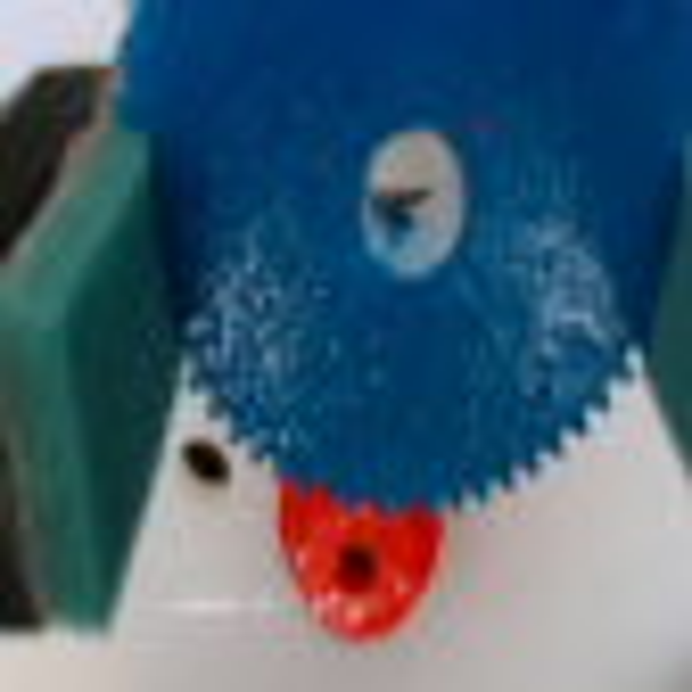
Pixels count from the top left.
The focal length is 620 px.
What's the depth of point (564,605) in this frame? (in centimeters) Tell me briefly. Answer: Relative to the camera, point (564,605) sits at a depth of 34.2 cm.
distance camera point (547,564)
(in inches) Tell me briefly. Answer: The depth of point (547,564) is 13.0 in.
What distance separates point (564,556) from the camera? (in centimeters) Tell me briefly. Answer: The estimated depth of point (564,556) from the camera is 33.0 cm.
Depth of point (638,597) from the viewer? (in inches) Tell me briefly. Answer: Point (638,597) lies at roughly 13.7 in from the camera.
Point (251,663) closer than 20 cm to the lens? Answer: nope
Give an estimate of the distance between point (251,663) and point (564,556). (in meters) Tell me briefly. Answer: The direct distance between point (251,663) and point (564,556) works out to 0.197 m.
